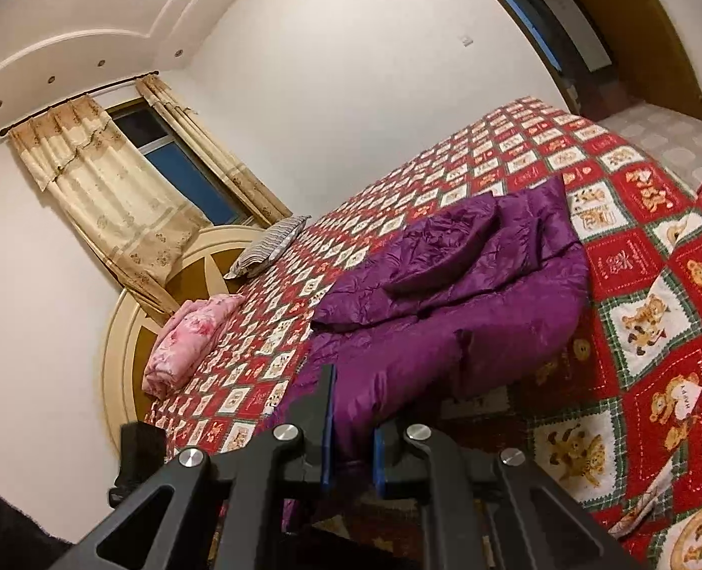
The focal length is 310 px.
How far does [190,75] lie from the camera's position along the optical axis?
2.262m

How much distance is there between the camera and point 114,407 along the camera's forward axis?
43.24 inches

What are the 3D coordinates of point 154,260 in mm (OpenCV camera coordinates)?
(-1126, -145, 1511)

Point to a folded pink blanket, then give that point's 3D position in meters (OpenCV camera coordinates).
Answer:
(189, 343), at (-0.659, 0.235, 1.124)

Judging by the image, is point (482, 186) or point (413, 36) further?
point (413, 36)

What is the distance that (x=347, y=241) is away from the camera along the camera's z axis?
1028 mm

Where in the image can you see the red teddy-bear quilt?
[646,297]

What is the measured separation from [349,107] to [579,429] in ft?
8.316

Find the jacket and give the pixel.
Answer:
(450, 307)

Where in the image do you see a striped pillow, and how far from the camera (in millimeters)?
[269,247], 1775 millimeters

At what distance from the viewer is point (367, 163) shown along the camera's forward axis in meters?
2.434

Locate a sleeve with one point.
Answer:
[445,257]

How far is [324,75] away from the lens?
2.062 metres

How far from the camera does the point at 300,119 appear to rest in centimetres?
234.6

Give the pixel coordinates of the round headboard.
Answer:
(123,343)

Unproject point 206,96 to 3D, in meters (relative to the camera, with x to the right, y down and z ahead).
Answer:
(-1.399, -1.839, 2.358)

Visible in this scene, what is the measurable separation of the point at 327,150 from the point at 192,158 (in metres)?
1.132

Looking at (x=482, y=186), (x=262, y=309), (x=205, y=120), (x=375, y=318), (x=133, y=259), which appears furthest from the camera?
(x=205, y=120)

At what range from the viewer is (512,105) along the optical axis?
40.58 inches

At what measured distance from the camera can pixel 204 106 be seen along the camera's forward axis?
230.3cm

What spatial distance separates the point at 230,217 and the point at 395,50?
5.971 ft

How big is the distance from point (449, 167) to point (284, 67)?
80.73 inches

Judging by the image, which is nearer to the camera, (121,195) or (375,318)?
(375,318)
